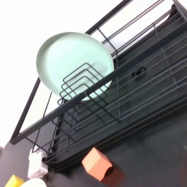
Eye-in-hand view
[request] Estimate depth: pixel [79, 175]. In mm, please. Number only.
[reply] 476
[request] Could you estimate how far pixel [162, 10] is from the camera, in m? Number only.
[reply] 0.681
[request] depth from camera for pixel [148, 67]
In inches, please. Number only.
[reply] 22.4
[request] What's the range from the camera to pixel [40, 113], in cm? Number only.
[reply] 84.4
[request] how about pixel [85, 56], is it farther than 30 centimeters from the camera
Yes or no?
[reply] yes
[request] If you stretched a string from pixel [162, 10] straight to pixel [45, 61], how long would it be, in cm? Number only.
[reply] 36.4
